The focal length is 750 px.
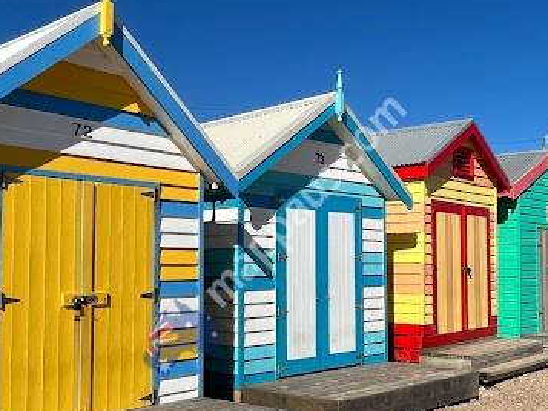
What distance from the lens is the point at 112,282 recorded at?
6.29 metres

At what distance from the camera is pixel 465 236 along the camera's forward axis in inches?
477

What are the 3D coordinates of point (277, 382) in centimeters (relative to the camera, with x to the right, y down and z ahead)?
(3, 194, 813)

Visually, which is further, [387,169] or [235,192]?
[387,169]

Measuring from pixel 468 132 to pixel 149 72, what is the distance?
6.87 metres

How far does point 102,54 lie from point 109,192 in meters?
1.16

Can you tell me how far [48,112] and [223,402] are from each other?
9.69 feet

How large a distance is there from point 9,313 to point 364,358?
517 cm

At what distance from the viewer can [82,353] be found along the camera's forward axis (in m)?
6.01

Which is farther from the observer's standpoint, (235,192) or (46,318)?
(235,192)

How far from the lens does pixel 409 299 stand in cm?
1113

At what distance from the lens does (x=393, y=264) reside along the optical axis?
11358 mm

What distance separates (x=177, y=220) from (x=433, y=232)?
5.55 meters

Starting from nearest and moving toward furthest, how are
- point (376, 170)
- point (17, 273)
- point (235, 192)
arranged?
point (17, 273)
point (235, 192)
point (376, 170)

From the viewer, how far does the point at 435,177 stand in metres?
11.4

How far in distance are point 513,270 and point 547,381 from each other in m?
2.91

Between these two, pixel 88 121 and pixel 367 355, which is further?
pixel 367 355

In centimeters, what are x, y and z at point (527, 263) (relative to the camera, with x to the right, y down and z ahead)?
(464, 105, 1365)

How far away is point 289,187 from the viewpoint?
8726mm

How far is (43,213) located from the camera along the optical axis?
19.2 ft

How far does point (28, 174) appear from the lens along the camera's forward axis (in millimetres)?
5776

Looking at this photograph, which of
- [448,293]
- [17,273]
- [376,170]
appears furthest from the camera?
[448,293]

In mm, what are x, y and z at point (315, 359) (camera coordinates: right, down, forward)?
(495, 1841, 8877)
